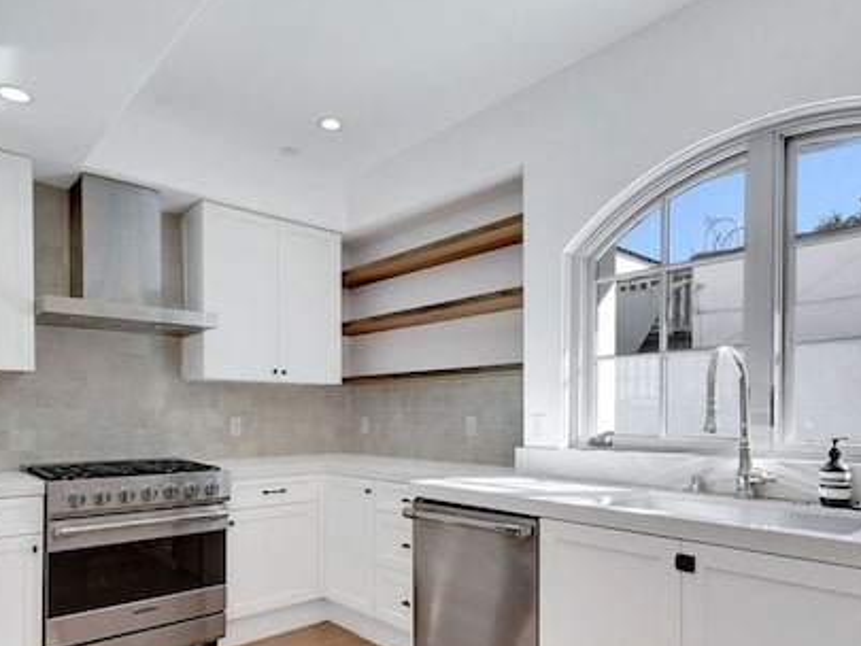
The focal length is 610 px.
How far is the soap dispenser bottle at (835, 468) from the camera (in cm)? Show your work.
Edges: (835, 437), (835, 507)
Real size ≈ 21.2 cm
Size in the image = 507 − 437 = 70 px
Distance = focal length × real size / size in the image = 610 × 21.2 / 70 = 184.7 cm
